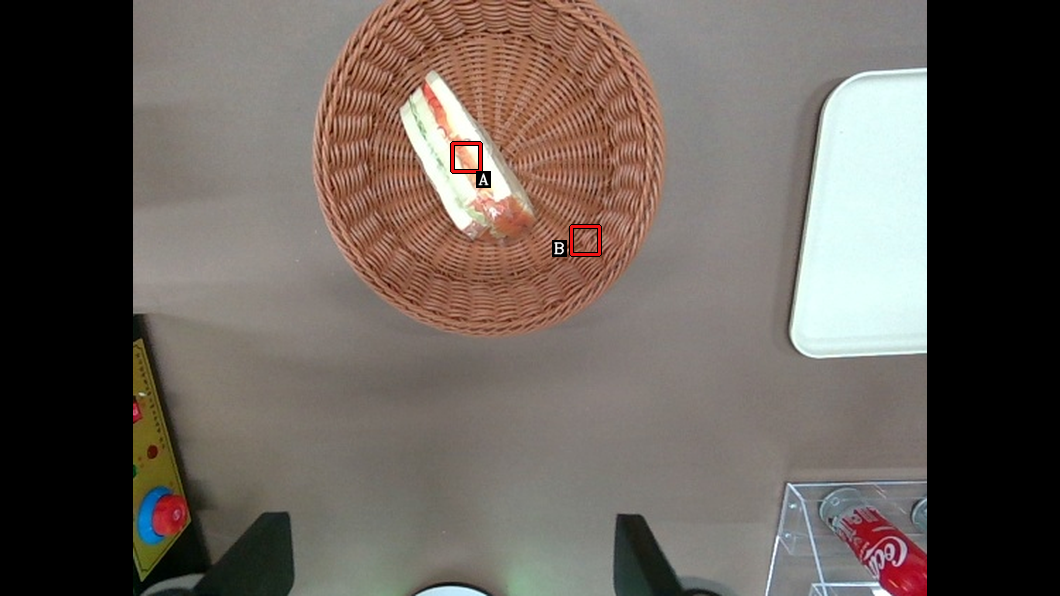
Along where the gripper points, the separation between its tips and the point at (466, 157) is 27.1 cm.
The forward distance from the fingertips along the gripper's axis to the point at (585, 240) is 36.5 cm.
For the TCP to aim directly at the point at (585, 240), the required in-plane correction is 9.5 cm to the right and 9.1 cm up.
